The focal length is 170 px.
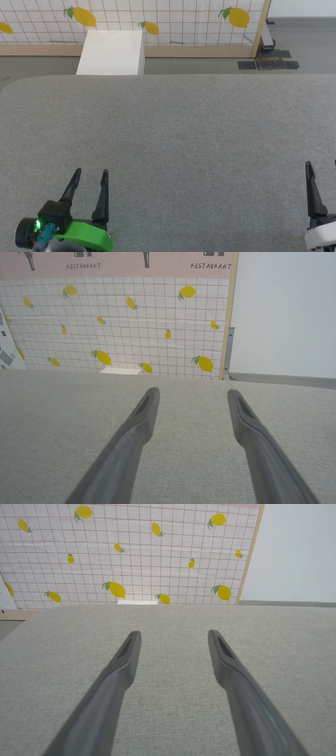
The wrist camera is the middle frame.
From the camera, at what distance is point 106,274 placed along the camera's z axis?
2.450 ft

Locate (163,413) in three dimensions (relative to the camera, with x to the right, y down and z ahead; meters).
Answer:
(-0.009, 0.063, 0.304)

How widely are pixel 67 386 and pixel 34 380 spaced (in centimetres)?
10.3

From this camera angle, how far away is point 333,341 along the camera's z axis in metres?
0.790

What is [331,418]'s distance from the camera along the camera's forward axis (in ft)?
0.914

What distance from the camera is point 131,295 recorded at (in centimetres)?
76.4

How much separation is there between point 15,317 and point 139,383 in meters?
0.974

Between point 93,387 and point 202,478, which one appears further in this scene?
point 93,387

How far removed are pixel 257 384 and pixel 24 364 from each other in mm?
1278

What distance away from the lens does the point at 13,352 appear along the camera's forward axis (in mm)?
1058

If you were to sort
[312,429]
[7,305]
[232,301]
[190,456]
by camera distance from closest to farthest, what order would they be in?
[190,456], [312,429], [232,301], [7,305]

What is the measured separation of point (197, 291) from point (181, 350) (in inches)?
10.41

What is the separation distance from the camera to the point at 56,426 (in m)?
0.279

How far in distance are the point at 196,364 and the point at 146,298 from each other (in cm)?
37.7

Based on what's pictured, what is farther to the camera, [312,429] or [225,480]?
[312,429]

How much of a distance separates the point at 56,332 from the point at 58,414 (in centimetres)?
79.8

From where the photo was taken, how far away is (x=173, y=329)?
2.585 ft

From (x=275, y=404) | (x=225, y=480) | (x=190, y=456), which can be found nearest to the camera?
(x=225, y=480)

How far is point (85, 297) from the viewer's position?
2.671 ft

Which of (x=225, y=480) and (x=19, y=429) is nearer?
(x=225, y=480)

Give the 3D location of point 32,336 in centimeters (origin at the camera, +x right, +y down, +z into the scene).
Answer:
(-73.0, -22.4, 98.0)

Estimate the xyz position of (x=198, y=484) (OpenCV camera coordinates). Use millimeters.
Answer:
(35, 124, 196)

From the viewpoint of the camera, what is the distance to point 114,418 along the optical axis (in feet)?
0.965
